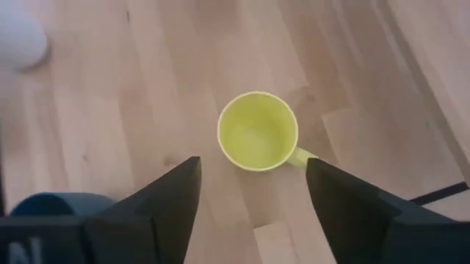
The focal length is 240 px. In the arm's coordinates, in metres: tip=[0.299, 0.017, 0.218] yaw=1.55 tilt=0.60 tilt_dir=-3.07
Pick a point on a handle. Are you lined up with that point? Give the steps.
Handle: at (301, 155)
Going straight down, the gripper lands at: (253, 184)
Gap right in the image: about 0.052 m
Gap up in the image: about 0.030 m
Image right, in the arm's axes = (cos(yaw), sin(yaw)) = (cos(1.55), sin(1.55)) = (0.021, 1.000)
Image up, in the arm's axes = (-sin(yaw), cos(yaw)) = (-1.000, 0.021)
Move = gap right * image right + gap up * image up = 0.052 * (0.021, 1.000) + 0.030 * (-1.000, 0.021) = (-0.029, 0.053) m
New position = tip + move = (0.299, 0.017) + (-0.029, 0.053) = (0.270, 0.070) m
Distance to move = sqrt((-0.029)^2 + 0.053^2) = 0.060 m
Lined up (within 0.02 m)? 0.060 >= 0.02, so no
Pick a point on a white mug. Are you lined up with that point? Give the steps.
White mug: at (23, 39)
Going straight down, the gripper lands at: (253, 184)
Gap right in the image: about -0.320 m
Gap up in the image: about 0.198 m
Image right, in the arm's axes = (cos(yaw), sin(yaw)) = (cos(1.55), sin(1.55)) = (0.021, 1.000)
Image up, in the arm's axes = (-sin(yaw), cos(yaw)) = (-1.000, 0.021)
Move = gap right * image right + gap up * image up = -0.320 * (0.021, 1.000) + 0.198 * (-1.000, 0.021) = (-0.205, -0.316) m
New position = tip + move = (0.299, 0.017) + (-0.205, -0.316) = (0.094, -0.299) m
Distance to move = sqrt((-0.205)^2 + (-0.316)^2) = 0.377 m
Lined up (within 0.02 m)? 0.377 >= 0.02, so no
